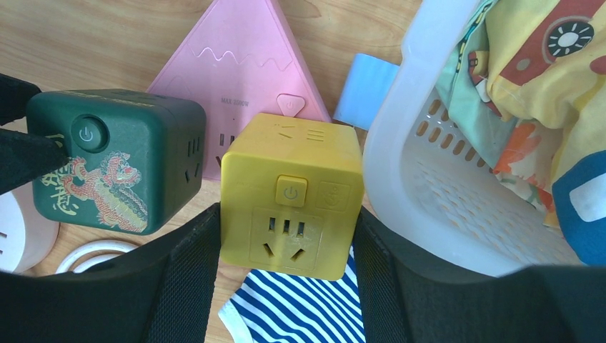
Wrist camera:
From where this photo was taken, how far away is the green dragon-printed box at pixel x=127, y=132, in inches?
The green dragon-printed box at pixel x=127, y=132 sits about 4.7in away.
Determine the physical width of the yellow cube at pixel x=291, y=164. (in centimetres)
Close to 5.7cm.
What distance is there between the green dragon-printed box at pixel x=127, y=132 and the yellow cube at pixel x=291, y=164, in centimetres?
Straight line: 6.6cm.
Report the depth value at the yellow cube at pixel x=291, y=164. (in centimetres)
The yellow cube at pixel x=291, y=164 sits about 11.9cm away.
